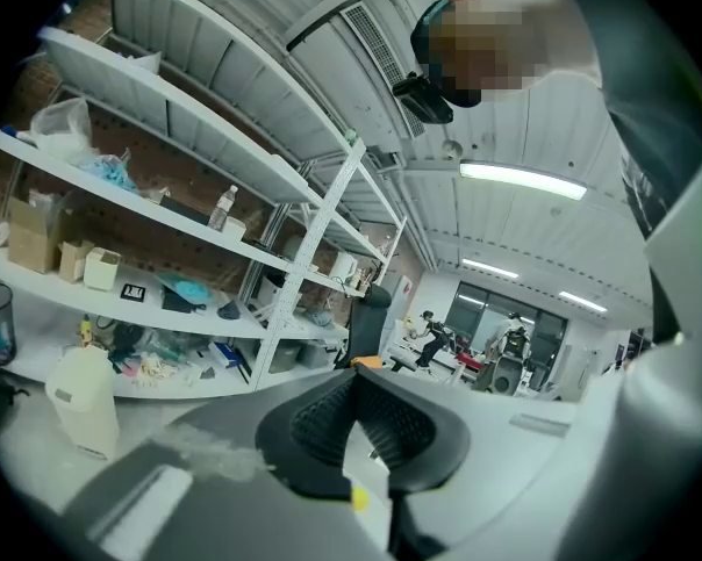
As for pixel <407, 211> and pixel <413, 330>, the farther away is pixel <413, 330>.
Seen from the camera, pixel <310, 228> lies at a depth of 0.95 m.
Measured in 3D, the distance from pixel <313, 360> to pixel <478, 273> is 4.87 m.
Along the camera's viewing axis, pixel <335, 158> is 1.12 m out.
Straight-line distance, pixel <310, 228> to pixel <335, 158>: 0.63 m.
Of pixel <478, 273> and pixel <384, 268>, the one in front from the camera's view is pixel <384, 268>.
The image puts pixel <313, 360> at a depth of 1.40 m.
